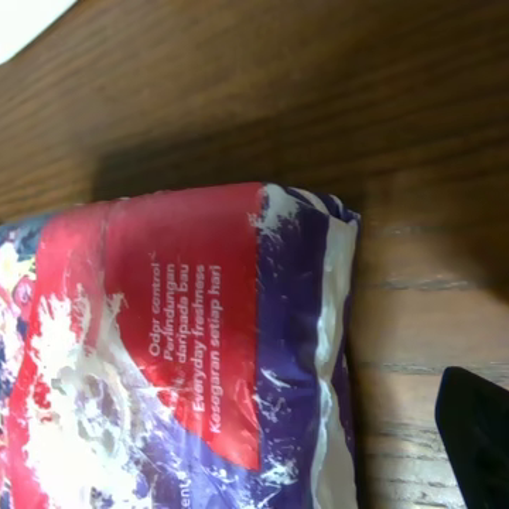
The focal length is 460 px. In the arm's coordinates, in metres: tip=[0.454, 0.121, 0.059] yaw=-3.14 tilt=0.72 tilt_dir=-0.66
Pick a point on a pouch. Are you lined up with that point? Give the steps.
Pouch: pixel (197, 340)
Going straight down, the gripper lands at: (218, 406)
Error right in the image ~ -0.005 m
Error up in the image ~ 0.014 m
Image right, in the arm's axes = (cos(yaw), sin(yaw)) = (cos(-3.14), sin(-3.14)) = (-1.000, -0.002)
Image up, in the arm's axes = (-sin(yaw), cos(yaw)) = (0.002, -1.000)
Move = error right * image right + error up * image up = -0.005 * (-1.000, -0.002) + 0.014 * (0.002, -1.000) = (0.005, -0.014) m
New position = tip + move = (0.454, 0.121) + (0.005, -0.014) = (0.459, 0.107) m
Distance to move = sqrt(0.005**2 + (-0.014)**2) = 0.015 m
Lined up (within 0.02 m)? 0.015 < 0.02, so yes
